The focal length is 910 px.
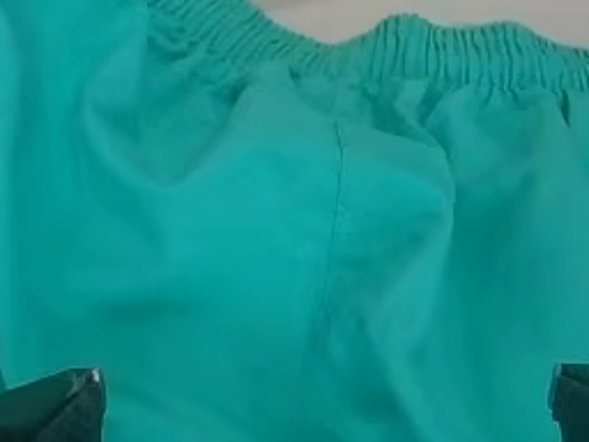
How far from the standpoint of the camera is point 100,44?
22.7 cm

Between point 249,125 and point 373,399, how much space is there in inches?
2.70

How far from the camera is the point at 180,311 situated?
0.204 metres

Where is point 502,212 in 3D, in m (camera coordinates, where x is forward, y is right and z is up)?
(0.220, 0.049, 0.002)

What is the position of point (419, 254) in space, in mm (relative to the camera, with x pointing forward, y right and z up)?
(199, 27, -8)

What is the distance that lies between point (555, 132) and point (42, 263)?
0.132 m

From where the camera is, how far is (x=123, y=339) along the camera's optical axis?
201 millimetres

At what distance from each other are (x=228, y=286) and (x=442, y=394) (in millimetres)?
54

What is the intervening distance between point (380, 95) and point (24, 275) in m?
0.107

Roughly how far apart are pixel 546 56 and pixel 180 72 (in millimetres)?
103

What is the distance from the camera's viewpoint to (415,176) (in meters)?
0.206

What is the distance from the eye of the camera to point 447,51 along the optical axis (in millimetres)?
263

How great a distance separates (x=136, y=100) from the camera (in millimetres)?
228

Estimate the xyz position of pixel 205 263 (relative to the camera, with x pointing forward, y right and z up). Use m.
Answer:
(0.205, -0.020, -0.010)

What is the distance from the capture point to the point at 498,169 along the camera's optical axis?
23.2cm

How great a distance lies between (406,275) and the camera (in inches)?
7.73

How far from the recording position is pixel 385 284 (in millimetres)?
199

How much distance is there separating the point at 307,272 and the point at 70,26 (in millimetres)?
85
